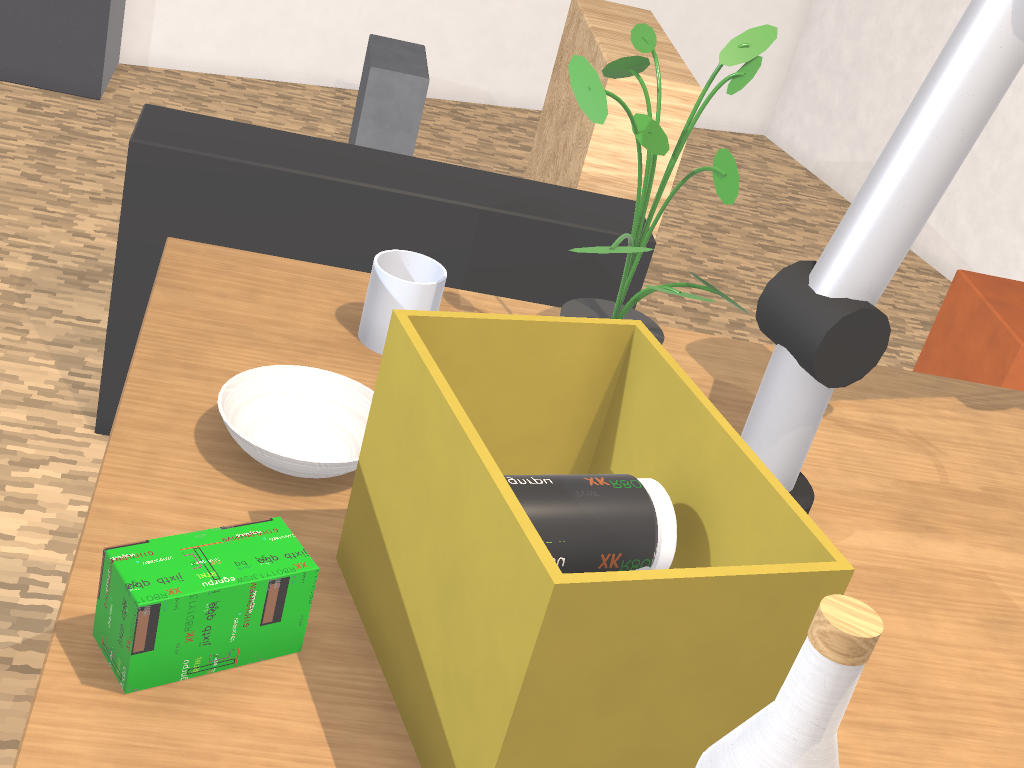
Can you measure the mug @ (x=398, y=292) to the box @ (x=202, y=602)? The vector from the mug @ (x=398, y=292) to the box @ (x=202, y=602) has a length of 51cm.
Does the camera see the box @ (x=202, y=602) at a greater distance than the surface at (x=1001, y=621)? no
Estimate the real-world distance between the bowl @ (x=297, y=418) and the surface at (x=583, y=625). A straight line from the bowl @ (x=297, y=418) to the surface at (x=583, y=625) would be 52cm long.
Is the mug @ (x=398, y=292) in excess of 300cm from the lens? no
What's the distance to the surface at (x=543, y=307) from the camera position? The surface at (x=543, y=307) lies at roughly 156cm from the camera.
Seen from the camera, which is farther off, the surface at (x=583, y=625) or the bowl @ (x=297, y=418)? Of the surface at (x=583, y=625) and the bowl @ (x=297, y=418), the more remote from the camera is the bowl @ (x=297, y=418).
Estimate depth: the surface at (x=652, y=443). Measured from the camera, the surface at (x=652, y=443) is 102cm away.
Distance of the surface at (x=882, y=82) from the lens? From where the picture was taken, the surface at (x=882, y=82) is about 453cm away.
